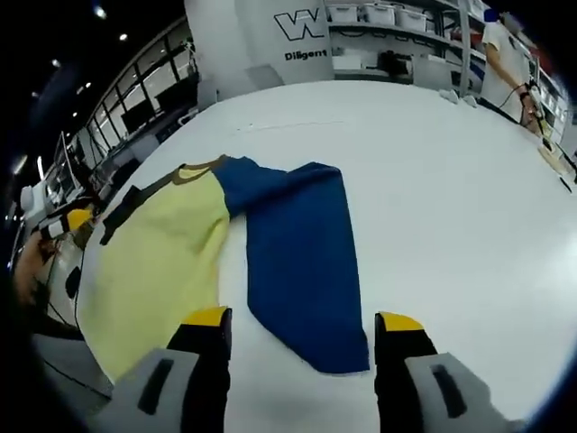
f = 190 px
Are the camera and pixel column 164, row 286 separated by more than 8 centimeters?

Yep

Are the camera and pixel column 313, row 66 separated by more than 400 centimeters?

Nope

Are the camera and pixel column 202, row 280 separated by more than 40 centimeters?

Nope

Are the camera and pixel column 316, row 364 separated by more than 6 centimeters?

Yep

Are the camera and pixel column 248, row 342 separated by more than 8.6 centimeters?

Yep

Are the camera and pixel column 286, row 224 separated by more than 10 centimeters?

Yep

